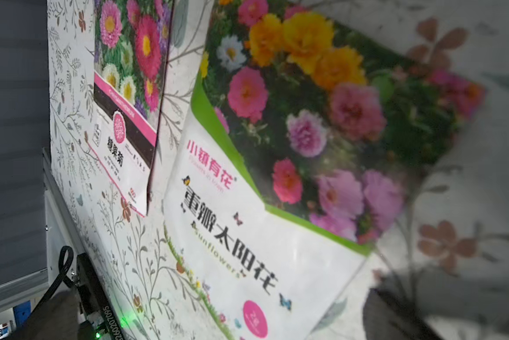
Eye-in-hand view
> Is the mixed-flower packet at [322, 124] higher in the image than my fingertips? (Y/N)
Y.
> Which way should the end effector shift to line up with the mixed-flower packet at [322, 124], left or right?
Going by the photo, right.
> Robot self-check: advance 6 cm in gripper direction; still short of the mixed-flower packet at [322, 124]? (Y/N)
N
